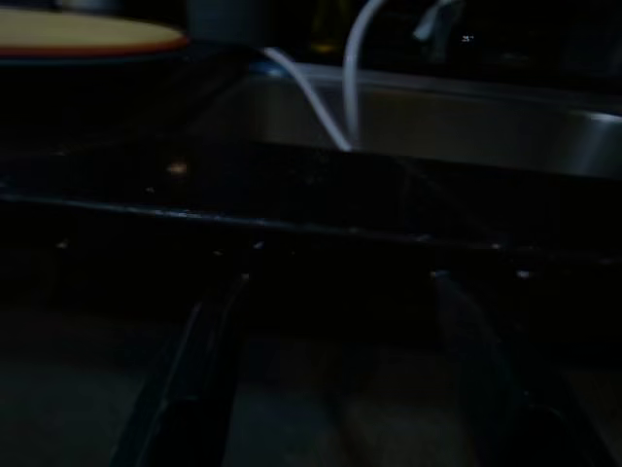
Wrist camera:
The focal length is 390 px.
Q: Which is the more distant of point [468, 293] and point [602, 113]?
A: point [602, 113]
Q: need distance point [513, 237] to point [122, 209]
(Unit: inches) Number only.
A: 4.5
Q: What's the as-the-crow-flies distance from point [468, 293] to point [602, 113] (inches)? Number only.
A: 22.5
Q: i need the depth for point [513, 237]
(Unit: inches) Number only.
A: 4.5
Q: From the camera, how far is point [56, 189] (inches)? Number only.
A: 4.7
